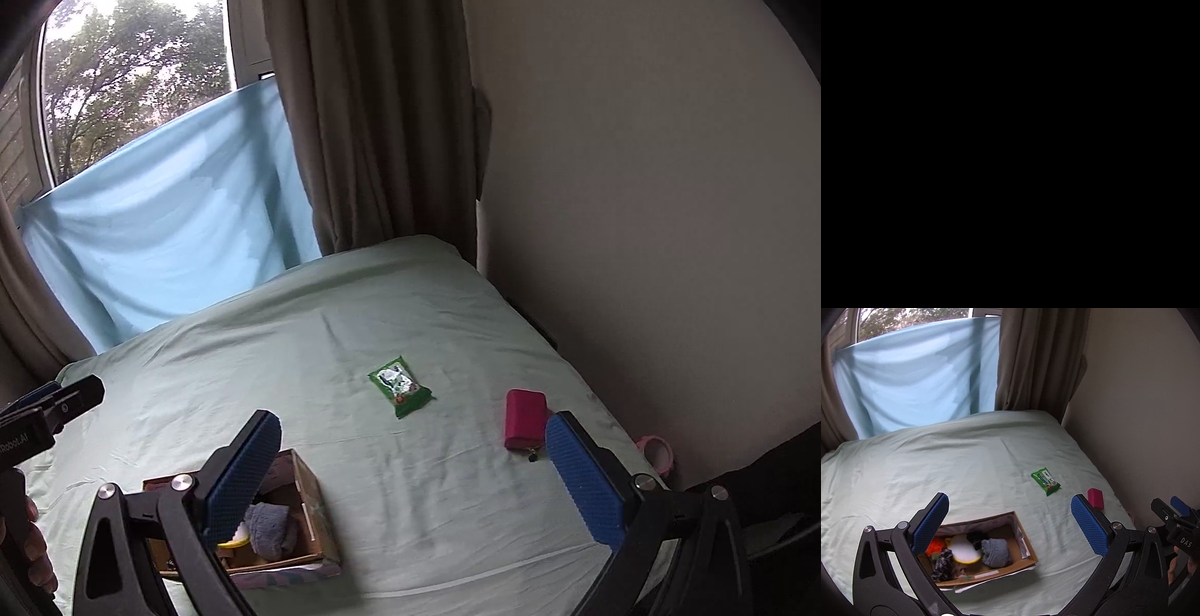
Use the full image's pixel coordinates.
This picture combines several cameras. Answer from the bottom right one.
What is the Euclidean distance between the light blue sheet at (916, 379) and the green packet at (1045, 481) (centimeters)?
85.3 centimeters
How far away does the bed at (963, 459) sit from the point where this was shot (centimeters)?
63.4 centimeters
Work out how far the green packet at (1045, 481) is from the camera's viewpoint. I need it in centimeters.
56.3 centimeters
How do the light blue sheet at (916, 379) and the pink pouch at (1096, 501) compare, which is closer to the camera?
The pink pouch
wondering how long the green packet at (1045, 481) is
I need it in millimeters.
112 millimeters
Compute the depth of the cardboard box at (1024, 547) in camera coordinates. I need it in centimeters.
32.6 centimeters
